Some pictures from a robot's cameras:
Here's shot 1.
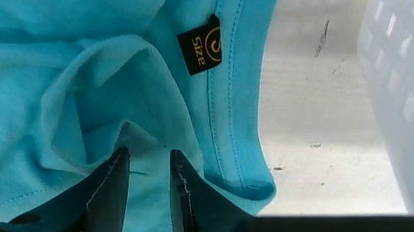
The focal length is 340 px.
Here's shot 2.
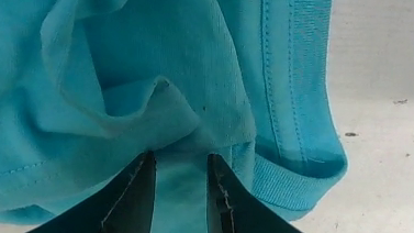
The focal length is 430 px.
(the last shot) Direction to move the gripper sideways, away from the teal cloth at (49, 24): right.
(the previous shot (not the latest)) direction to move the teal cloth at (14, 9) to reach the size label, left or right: right
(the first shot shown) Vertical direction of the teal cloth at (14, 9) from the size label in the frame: up
